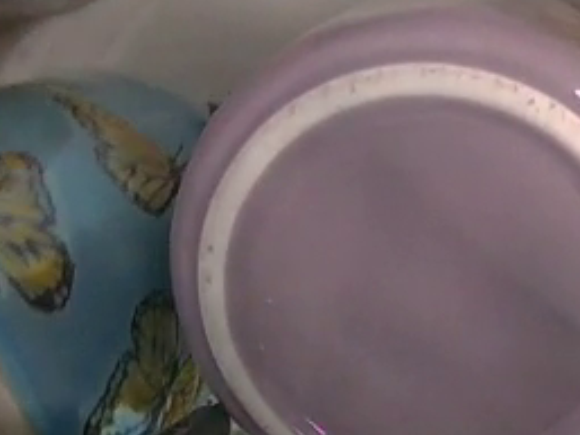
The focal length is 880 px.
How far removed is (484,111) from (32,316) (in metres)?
0.070

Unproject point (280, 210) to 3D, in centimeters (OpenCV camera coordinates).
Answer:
(-0.1, -0.1, 12.9)

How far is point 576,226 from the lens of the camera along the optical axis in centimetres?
11.8

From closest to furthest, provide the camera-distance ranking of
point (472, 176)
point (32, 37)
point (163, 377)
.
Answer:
point (472, 176), point (163, 377), point (32, 37)

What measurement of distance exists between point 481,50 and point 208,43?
11.3cm

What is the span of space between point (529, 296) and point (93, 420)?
0.225ft

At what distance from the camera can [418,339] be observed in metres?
0.129

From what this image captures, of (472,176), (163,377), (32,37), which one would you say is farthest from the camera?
(32,37)

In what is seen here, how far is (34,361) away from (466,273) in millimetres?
62

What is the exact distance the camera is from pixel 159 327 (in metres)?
0.161

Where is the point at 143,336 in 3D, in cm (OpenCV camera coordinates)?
(-2.4, 2.1, 15.5)

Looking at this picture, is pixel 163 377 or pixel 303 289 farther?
pixel 163 377

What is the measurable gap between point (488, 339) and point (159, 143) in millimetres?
95

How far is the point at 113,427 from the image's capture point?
0.144m

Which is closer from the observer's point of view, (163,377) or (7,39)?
(163,377)

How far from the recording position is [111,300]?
15.0 cm

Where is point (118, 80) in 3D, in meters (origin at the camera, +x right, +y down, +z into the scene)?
(-0.039, -0.031, 0.220)

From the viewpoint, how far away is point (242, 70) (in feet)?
0.717

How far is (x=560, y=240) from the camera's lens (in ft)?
0.390

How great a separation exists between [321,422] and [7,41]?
0.139m

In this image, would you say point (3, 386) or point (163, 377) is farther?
point (163, 377)

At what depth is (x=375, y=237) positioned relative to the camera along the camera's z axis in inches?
5.00

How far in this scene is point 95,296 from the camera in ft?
0.484
